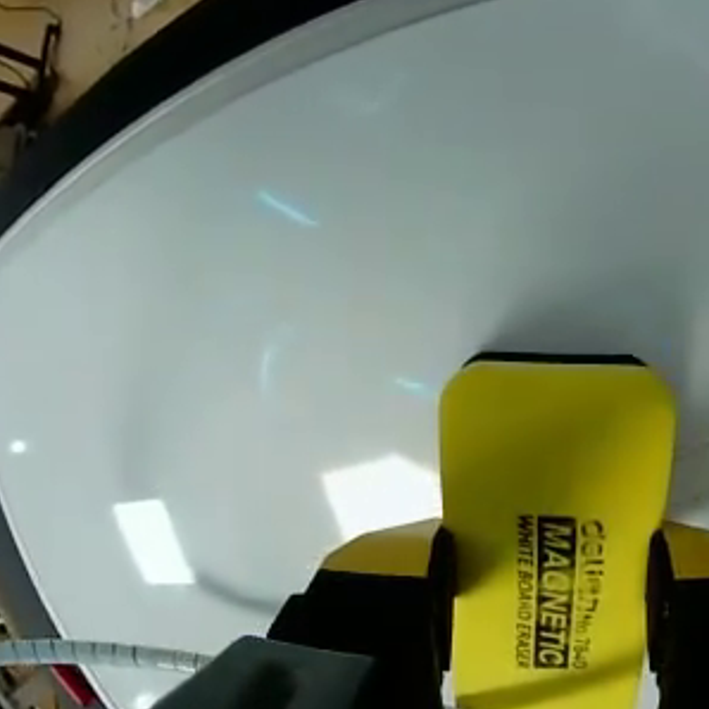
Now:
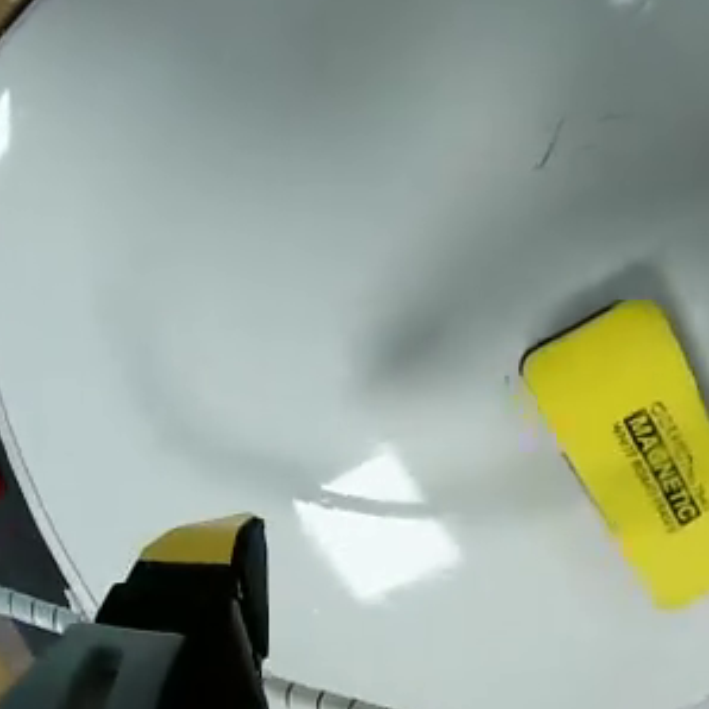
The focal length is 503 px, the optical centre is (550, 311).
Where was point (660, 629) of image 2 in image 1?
out of view
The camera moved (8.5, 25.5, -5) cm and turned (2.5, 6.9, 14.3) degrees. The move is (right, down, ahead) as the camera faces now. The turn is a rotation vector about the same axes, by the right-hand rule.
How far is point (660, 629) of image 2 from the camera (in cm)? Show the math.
In image 1: out of view, so can't triangulate
Depth by eye ≈ 18.3 cm
